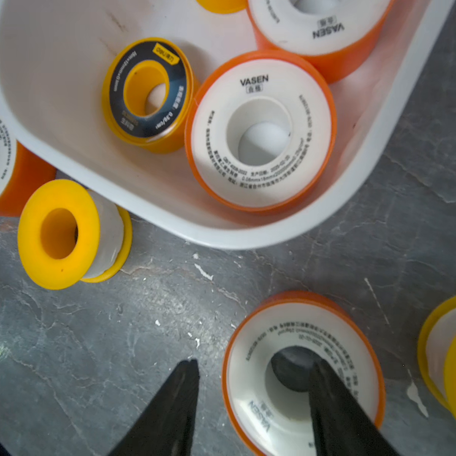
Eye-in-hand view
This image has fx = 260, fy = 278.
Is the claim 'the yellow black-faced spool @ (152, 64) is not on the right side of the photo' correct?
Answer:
yes
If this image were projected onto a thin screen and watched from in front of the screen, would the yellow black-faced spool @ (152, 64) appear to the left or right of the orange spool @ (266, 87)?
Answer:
left
